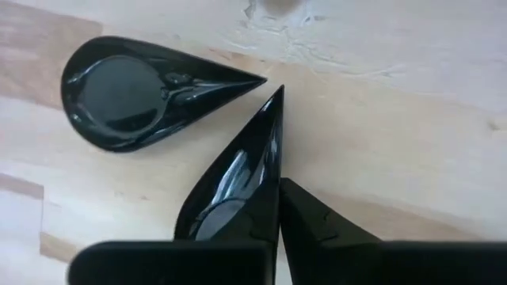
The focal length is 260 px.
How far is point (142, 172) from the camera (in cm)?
14.0
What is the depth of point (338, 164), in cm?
12.2
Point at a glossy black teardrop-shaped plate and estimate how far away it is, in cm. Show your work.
Pixel: (141, 88)
Endpoints: (145, 146), (172, 49)
Span in pixels = √((172 − 145)² + (146 − 49)²) = 101 px
Physical span ≈ 4.6 cm
Distance from the camera = focal length × physical span ÷ span in pixels = 260 × 4.6 ÷ 101 = 11.8 cm
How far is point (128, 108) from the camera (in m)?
0.118
